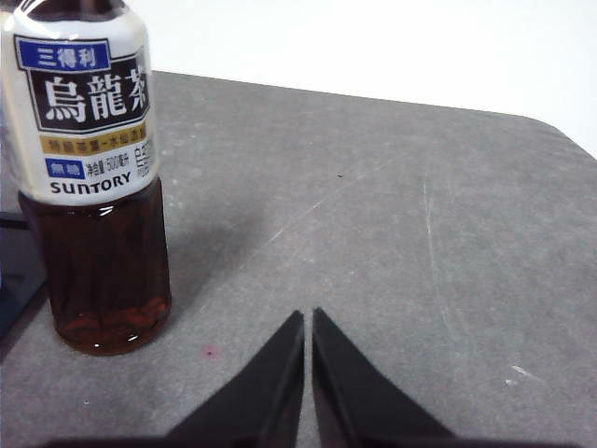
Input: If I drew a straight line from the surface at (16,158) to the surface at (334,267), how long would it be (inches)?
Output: The actual distance between the surface at (16,158) and the surface at (334,267) is close to 8.5 in.
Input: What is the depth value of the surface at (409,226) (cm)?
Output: Along the camera's viewing axis, the surface at (409,226) is 38.6 cm out.
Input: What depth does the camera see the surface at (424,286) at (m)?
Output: The surface at (424,286) is at a depth of 0.319 m.
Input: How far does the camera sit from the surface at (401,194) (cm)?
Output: Along the camera's viewing axis, the surface at (401,194) is 43.3 cm out.
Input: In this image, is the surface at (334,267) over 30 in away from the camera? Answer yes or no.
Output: No
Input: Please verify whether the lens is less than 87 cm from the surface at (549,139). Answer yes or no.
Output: Yes
